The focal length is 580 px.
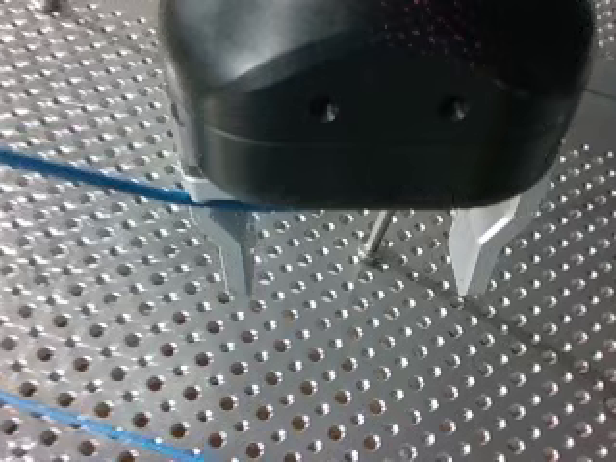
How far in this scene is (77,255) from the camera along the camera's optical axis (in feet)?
1.13

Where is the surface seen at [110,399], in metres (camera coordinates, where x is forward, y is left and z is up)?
(0.305, 0.103, -0.088)

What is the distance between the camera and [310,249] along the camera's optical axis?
1.214 feet

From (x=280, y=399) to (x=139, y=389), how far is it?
75 millimetres

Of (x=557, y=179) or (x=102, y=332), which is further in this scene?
(x=557, y=179)

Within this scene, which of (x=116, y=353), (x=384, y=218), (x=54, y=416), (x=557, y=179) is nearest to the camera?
(x=54, y=416)

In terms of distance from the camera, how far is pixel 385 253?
37.8cm

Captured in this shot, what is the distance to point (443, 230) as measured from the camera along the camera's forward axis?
1.292 feet

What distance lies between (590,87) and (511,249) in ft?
0.67

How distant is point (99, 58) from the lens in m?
0.43

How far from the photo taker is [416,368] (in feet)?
1.11

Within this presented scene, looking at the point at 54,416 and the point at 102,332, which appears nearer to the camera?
the point at 54,416

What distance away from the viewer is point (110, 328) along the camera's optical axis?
0.33 meters

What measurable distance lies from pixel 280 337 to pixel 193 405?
0.06m

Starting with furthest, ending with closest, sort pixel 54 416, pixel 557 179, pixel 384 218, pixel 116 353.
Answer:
1. pixel 557 179
2. pixel 384 218
3. pixel 116 353
4. pixel 54 416

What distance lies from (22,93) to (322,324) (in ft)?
0.85

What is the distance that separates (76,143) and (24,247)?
0.260ft

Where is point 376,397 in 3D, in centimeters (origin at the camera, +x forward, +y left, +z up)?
(32.5, -3.8, -9.3)

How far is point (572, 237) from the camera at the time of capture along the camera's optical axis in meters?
0.41

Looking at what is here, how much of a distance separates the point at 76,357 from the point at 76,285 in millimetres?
43

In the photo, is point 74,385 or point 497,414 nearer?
point 74,385

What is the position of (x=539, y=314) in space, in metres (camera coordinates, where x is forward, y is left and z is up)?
(0.370, -0.147, -0.053)

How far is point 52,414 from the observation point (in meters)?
0.30
